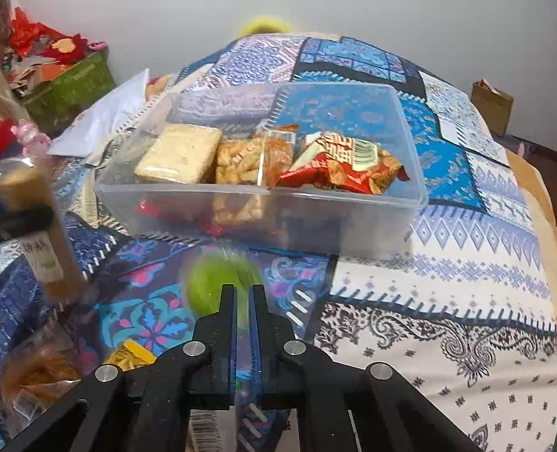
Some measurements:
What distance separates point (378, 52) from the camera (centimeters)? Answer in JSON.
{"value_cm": 47.3}
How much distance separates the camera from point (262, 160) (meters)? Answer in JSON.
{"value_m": 0.217}
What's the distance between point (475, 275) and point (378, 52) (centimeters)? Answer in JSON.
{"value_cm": 49.4}
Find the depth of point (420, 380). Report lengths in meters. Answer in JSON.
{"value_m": 0.132}
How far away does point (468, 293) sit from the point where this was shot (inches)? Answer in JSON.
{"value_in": 6.9}
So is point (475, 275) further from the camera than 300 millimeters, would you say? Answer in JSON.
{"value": false}
